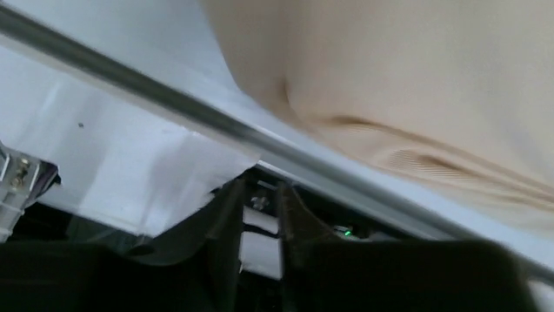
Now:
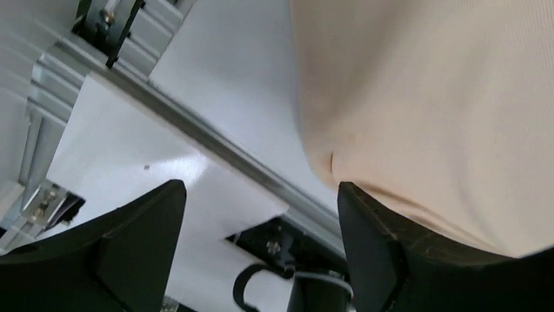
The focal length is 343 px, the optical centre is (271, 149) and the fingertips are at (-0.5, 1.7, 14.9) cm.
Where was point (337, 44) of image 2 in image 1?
out of view
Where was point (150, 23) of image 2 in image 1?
out of view
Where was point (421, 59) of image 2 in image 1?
out of view
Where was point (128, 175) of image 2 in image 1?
[69, 135]
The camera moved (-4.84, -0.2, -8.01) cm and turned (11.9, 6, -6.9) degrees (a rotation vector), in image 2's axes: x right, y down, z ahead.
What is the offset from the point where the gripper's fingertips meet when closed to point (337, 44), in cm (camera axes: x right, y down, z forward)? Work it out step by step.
Same point in image 1: out of view, so can't triangulate
Depth ≈ 17.6 cm
Right of the camera = (x - centre x) * depth / focal length = (337 - 271) * 17.6 / 343 = 3.4 cm
Down from the camera = (y - centre y) * depth / focal length = (44 - 149) * 17.6 / 343 = -5.4 cm
From the fingertips = (right, down, depth) - fingertips = (3.4, -5.4, 17.6) - (-0.5, 1.7, 14.9) = (3.9, -7.1, 2.7) cm
Would the fingertips close on that exact spot? no
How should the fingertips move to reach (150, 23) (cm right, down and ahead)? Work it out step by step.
Same point in image 1: out of view, so can't triangulate
Depth ≈ 21.9 cm
Right of the camera ≈ -7.9 cm
Down from the camera ≈ -8.2 cm
From the fingertips = (right, down, depth) - fingertips = (-7.9, -8.2, 21.9) - (-0.5, 1.7, 14.9) = (-7.4, -9.9, 7.0) cm
Would the fingertips close on that exact spot? no
